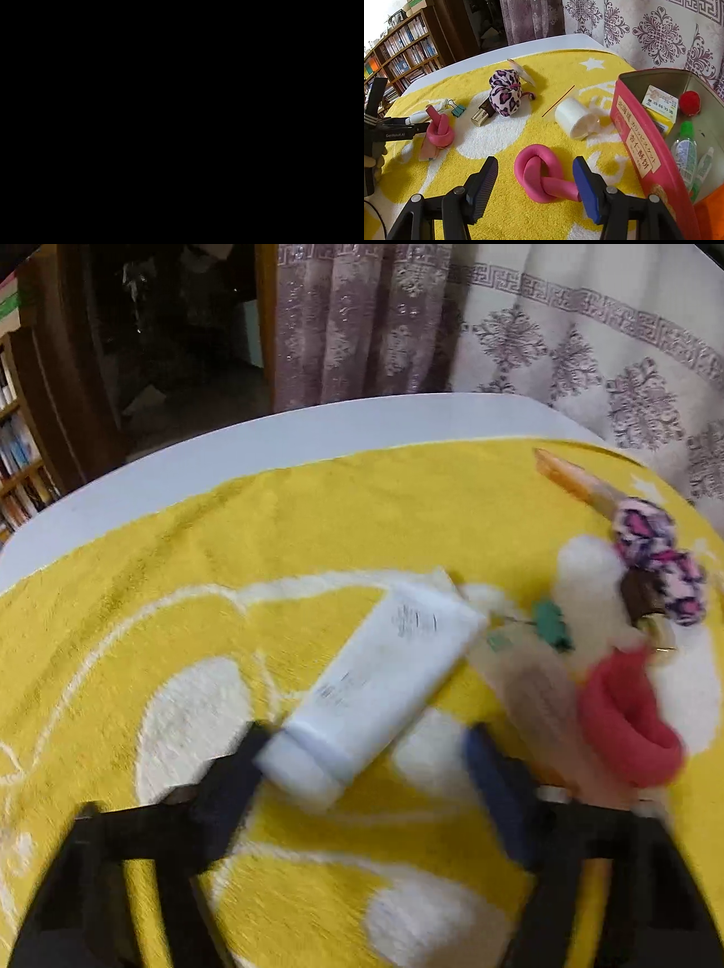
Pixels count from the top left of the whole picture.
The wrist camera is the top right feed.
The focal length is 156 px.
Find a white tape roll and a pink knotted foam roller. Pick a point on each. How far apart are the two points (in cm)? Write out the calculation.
White tape roll: pixel (573, 117), depth ≈ 16.1 cm
Pink knotted foam roller: pixel (538, 175), depth ≈ 13.7 cm
Difference in the image plane ≈ 6.5 cm
Depth difference = 16.1 - 13.7 = 2.4 cm
Distance = √(difference in the image plane² + depth difference²) = √(6.5² + 2.4²) = 6.9 cm
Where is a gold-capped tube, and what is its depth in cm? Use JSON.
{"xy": [482, 116], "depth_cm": 22.9}
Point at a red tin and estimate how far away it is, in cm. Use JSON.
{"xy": [635, 129], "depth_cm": 13.1}
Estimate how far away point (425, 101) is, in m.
0.348
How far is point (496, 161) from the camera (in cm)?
11.5
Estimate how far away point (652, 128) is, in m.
0.100
